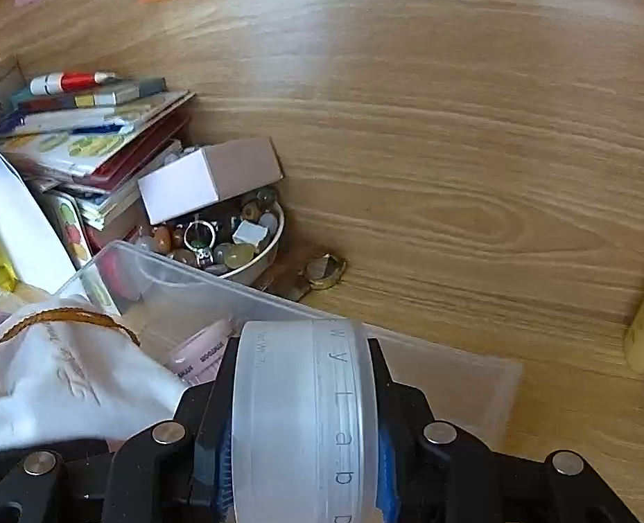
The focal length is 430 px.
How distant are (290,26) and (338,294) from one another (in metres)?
0.191

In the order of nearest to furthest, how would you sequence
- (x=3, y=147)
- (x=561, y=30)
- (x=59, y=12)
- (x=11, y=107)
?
(x=561, y=30) < (x=3, y=147) < (x=59, y=12) < (x=11, y=107)

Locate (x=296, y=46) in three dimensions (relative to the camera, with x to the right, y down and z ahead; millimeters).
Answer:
(-15, -133, 242)

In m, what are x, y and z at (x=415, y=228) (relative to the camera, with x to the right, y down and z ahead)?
(0.065, -0.022, 0.294)

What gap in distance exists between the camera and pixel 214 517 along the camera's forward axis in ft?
0.219

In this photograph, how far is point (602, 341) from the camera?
0.251 metres

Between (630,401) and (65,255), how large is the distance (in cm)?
40.5

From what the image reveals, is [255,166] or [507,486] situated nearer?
[507,486]

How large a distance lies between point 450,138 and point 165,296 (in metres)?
0.215

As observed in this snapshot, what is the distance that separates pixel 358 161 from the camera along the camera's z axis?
279 mm

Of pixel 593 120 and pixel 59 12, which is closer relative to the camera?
pixel 593 120

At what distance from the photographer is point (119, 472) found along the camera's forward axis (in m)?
0.064

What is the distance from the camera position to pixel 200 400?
0.304 feet

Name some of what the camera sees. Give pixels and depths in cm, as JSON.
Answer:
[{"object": "wooden desk", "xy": [549, 231], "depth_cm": 25.0}]

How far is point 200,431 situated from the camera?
3.21 inches

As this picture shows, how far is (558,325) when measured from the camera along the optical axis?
0.269 meters

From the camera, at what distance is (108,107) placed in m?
0.263

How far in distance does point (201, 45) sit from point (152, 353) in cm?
22.2
